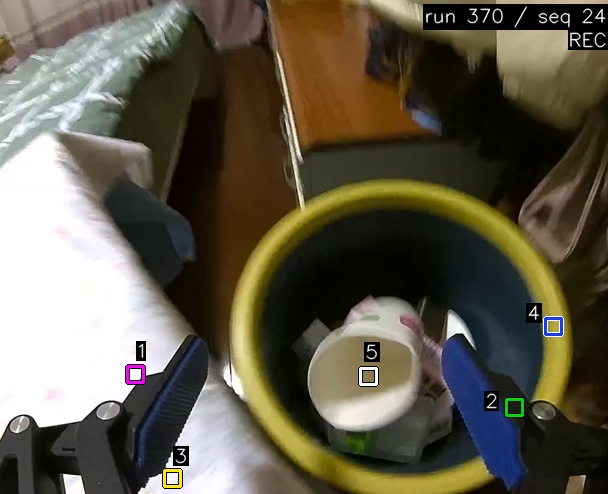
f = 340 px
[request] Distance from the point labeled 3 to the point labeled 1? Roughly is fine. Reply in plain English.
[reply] Estimated: 5 cm.
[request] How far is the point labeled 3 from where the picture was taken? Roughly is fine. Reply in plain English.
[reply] I'd say 11 cm.
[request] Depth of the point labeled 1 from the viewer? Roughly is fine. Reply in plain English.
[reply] The point labeled 1 sits about 14 cm away.
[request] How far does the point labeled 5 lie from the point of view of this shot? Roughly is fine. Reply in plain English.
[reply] Depth: 19 cm.
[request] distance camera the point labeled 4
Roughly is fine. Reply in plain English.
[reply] Close to 19 cm.
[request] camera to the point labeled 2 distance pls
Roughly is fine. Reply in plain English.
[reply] Looks like 7 cm.
